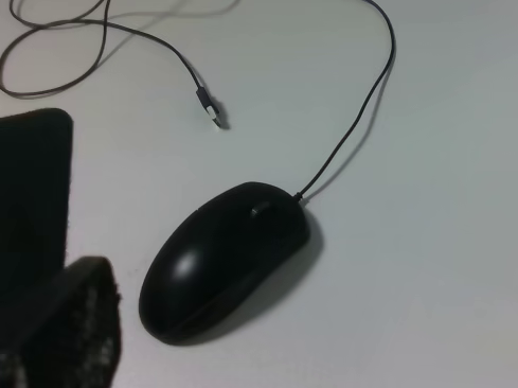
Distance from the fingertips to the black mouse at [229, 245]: 0.262 m.
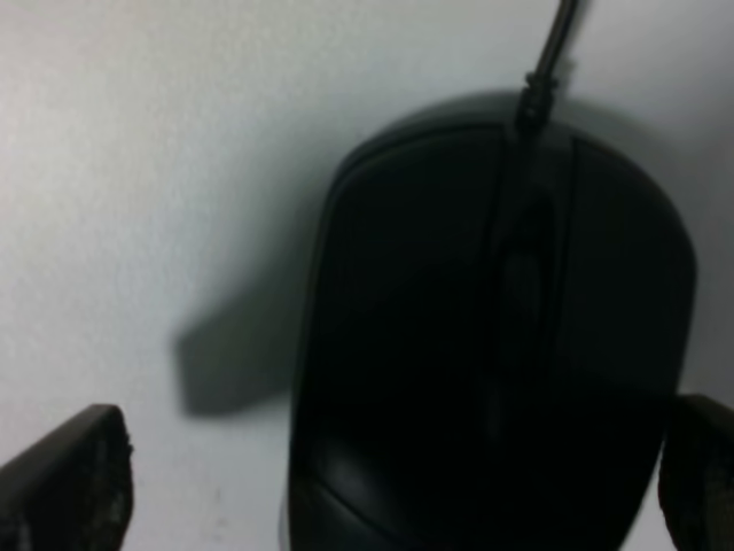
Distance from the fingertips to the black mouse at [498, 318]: 0.036 m.
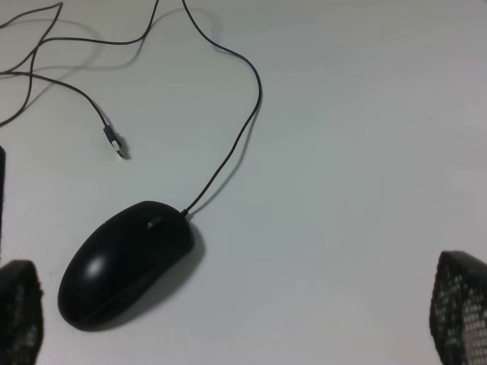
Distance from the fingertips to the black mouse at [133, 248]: 0.263 m.
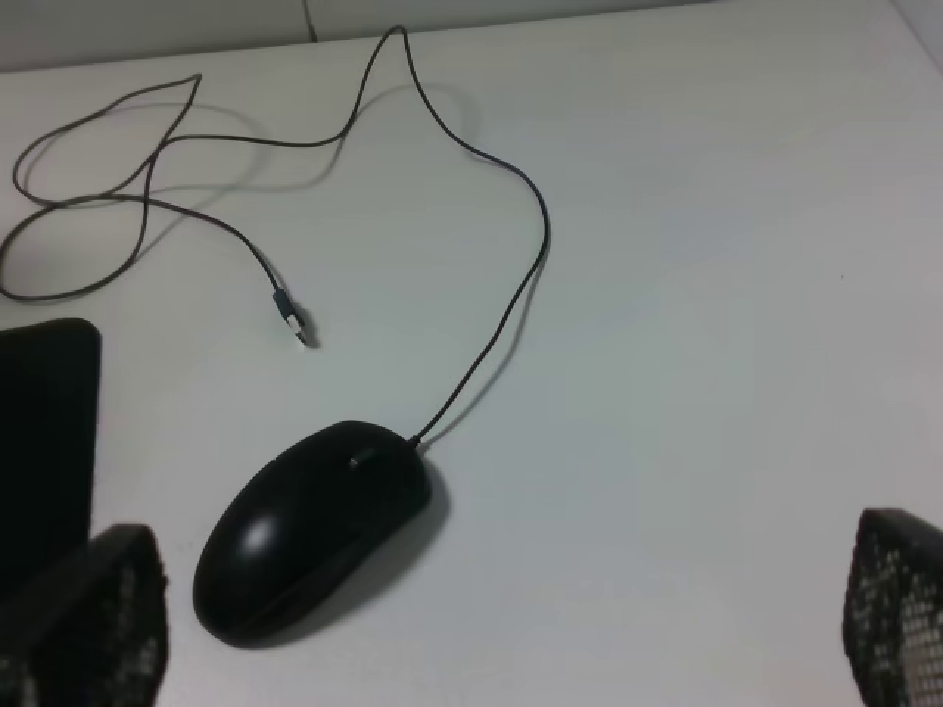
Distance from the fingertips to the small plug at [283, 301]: 0.376 m.
